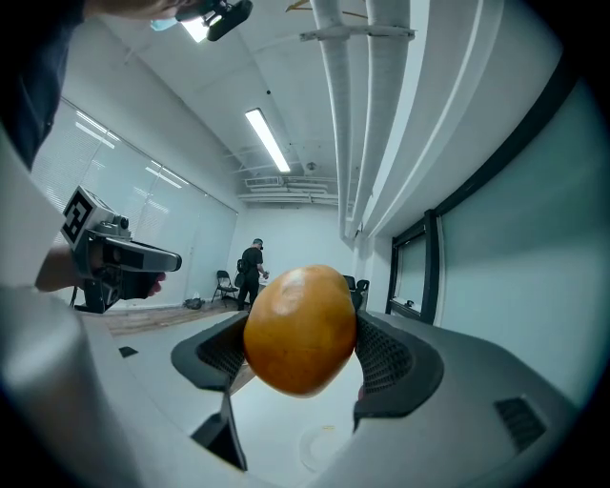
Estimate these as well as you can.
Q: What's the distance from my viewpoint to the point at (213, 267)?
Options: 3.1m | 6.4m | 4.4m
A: 3.1m
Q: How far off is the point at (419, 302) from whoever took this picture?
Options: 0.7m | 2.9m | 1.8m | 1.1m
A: 1.1m
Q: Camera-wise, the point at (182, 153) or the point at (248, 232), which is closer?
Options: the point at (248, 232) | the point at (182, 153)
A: the point at (182, 153)
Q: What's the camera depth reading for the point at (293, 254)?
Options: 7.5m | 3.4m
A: 3.4m
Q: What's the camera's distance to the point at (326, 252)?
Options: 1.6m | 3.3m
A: 3.3m
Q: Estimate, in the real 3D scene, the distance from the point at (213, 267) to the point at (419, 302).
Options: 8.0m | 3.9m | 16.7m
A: 3.9m
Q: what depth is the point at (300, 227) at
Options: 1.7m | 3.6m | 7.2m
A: 3.6m
